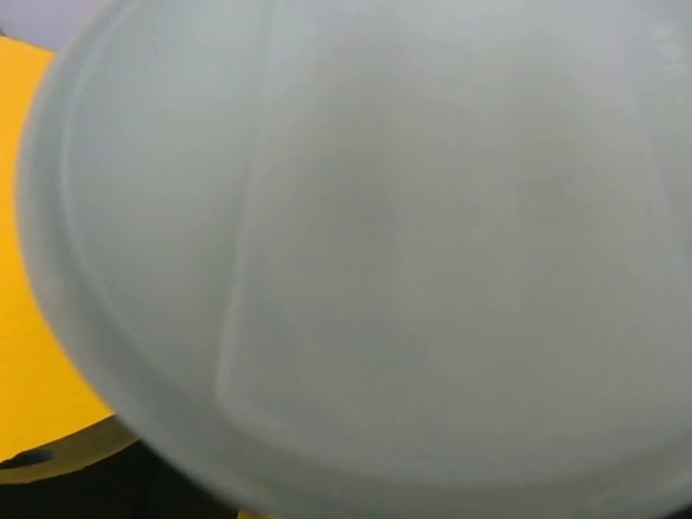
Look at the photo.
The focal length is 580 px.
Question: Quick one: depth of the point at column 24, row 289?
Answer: About 18.2 cm

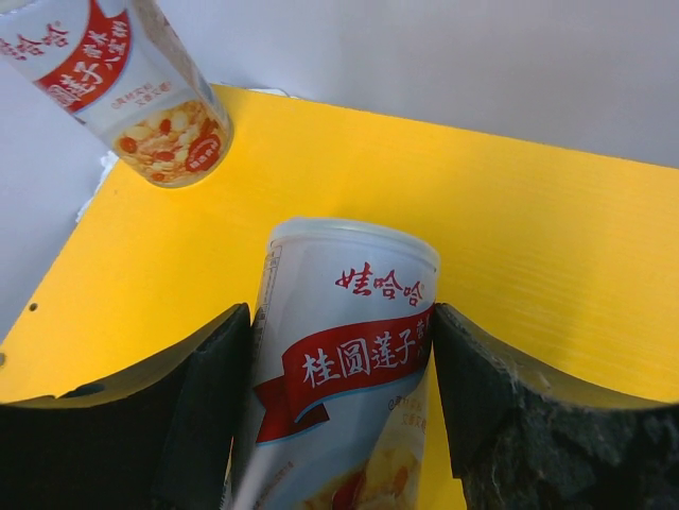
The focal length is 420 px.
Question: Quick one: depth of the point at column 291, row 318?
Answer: About 12.1 cm

